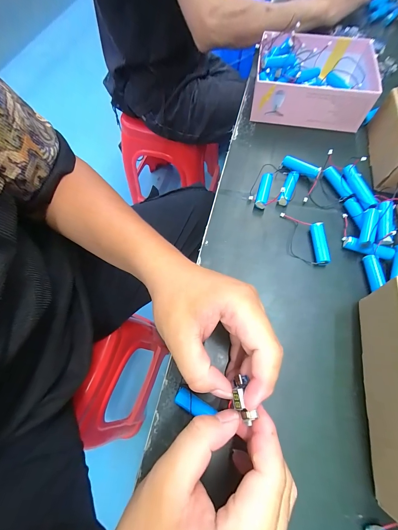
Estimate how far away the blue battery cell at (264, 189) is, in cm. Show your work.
Edges: (268, 172), (259, 209)
Physical size ≈ 4.9 cm
Apparent size = √((268 - 259)² + (209 - 172)²) = 38 px
Focal length ≈ 240 px
Distance from the camera = focal length · physical size / apparent size = 240 · 4.9 / 38 = 30.9 cm
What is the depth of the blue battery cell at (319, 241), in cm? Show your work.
Edges: (316, 222), (323, 266)
Physical size ≈ 5.1 cm
Apparent size = √((323 - 316)² + (266 - 222)²) = 45 px
Distance from the camera = focal length · physical size / apparent size = 240 · 5.1 / 45 = 27.2 cm
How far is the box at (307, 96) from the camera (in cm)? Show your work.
Edges: (253, 87), (382, 87)
Physical size ≈ 19.8 cm
Apparent size = 382 - 253 = 129 px
Distance from the camera = focal length · physical size / apparent size = 240 · 19.8 / 129 = 36.8 cm
